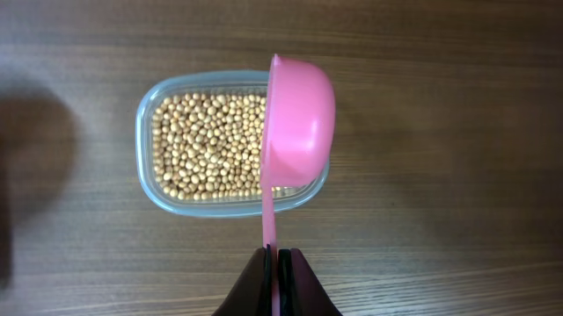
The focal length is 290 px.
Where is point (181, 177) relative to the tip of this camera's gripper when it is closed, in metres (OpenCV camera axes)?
(-0.082, -0.018, 0.148)

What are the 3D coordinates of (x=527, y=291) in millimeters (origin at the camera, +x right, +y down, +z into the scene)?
(307, 166, 349)

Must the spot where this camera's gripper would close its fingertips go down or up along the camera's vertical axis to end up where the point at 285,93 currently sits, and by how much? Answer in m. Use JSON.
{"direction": "up", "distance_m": 0.064}

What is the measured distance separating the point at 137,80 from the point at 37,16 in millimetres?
116

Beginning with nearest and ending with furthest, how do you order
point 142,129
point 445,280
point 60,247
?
1. point 142,129
2. point 60,247
3. point 445,280

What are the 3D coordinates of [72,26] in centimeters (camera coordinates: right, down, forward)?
(-21.2, -13.5, 29.1)

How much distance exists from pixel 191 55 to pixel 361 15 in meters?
0.198

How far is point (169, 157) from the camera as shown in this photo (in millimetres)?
238

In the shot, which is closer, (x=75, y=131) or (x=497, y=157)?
(x=75, y=131)

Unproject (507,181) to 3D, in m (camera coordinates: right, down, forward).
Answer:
(0.280, 0.029, 0.346)

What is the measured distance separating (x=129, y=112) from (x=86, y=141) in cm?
5.2

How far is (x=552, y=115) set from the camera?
354mm

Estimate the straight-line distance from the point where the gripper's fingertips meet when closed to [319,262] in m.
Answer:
0.244

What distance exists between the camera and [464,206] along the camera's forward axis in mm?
340

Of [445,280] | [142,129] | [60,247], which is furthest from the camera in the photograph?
[445,280]

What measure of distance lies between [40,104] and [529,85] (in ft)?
1.828

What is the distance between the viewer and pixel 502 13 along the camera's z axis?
0.347 m

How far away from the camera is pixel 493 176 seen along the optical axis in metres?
0.344

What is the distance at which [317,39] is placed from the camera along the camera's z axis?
1.052ft

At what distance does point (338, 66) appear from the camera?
1.060 ft

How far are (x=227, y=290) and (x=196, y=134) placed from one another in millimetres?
175

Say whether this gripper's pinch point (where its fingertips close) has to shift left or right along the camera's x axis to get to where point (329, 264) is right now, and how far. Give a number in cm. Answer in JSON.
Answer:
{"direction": "right", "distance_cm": 5.7}

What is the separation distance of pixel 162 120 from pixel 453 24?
349 millimetres

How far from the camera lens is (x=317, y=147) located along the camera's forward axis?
13.2 centimetres

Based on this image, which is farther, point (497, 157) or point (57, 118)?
point (497, 157)

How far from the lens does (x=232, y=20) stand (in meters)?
0.310

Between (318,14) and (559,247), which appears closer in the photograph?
(318,14)
